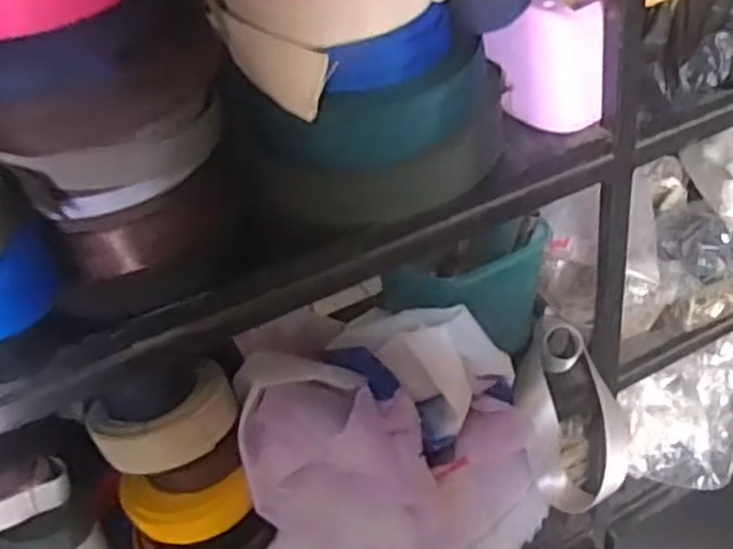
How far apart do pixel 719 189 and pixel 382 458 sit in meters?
0.45

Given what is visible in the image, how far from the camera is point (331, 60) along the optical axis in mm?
506

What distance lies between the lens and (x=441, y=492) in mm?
697

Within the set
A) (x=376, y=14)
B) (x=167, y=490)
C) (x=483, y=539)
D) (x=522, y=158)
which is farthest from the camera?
(x=483, y=539)

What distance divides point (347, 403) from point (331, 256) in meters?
0.16

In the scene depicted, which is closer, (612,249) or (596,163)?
(596,163)

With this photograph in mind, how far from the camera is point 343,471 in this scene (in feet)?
2.06

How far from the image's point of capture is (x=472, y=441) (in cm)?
70.3

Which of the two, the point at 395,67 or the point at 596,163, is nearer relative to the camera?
the point at 395,67

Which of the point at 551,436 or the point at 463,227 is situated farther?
the point at 551,436

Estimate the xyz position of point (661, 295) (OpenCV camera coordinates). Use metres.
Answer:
(0.291, 0.020, 0.760)

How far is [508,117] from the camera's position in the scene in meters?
0.61

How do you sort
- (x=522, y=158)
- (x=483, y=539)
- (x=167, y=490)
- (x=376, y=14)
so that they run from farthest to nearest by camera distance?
(x=483, y=539), (x=167, y=490), (x=522, y=158), (x=376, y=14)

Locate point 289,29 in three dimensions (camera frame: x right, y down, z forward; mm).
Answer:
(-45, -152, 535)

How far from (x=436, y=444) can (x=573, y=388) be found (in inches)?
6.32

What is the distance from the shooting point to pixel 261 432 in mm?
645

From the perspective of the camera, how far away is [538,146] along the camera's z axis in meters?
0.59

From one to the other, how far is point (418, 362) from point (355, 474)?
11.7 cm

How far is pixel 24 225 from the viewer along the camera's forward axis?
0.47m

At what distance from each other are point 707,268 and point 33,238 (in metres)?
0.58

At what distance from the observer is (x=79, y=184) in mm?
475

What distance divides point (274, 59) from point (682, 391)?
620mm

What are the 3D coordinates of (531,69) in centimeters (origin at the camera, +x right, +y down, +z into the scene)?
(12.0, -14.7, 57.9)
